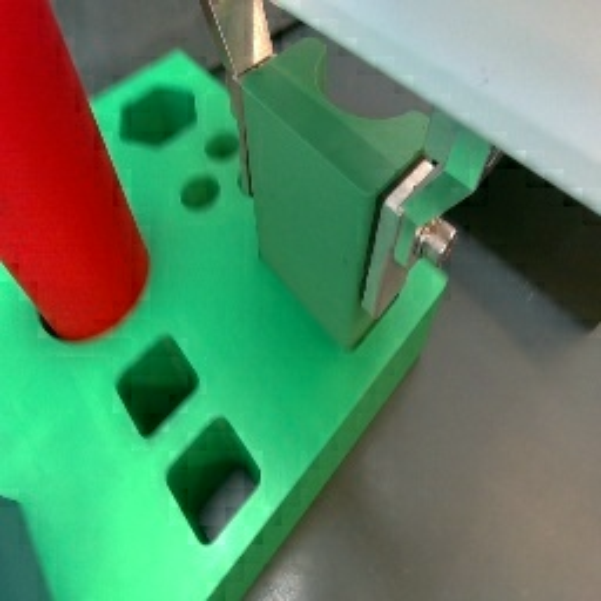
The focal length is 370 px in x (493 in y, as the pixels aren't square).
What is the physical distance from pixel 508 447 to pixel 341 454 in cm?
8.8

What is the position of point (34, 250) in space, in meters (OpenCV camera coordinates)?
(-0.090, -0.014, 0.126)

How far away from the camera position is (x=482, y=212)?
232 mm

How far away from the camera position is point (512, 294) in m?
0.23

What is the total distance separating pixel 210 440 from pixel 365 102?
262 millimetres

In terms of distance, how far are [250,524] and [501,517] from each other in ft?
0.40

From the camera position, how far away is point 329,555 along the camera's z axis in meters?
0.16

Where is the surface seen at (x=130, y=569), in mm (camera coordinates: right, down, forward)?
(-54, 66, 120)

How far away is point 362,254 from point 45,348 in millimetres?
139

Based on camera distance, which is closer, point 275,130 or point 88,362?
point 275,130

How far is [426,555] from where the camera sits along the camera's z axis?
163 mm

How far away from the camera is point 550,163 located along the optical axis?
6.1 cm

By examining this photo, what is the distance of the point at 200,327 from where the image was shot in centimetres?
16.2

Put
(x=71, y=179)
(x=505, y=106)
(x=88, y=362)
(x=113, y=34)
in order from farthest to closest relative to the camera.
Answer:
(x=113, y=34) > (x=88, y=362) > (x=71, y=179) > (x=505, y=106)

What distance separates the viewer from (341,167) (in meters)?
0.11

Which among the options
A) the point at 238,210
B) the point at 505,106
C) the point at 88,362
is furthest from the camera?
the point at 238,210

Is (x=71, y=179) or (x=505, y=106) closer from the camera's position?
(x=505, y=106)

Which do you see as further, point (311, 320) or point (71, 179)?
point (311, 320)

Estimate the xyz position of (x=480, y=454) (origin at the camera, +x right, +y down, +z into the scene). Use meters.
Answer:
(0.093, 0.057, 0.182)

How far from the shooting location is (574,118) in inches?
2.21

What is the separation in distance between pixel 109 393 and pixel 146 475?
0.03 metres

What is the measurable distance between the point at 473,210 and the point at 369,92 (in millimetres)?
140

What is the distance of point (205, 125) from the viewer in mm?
227
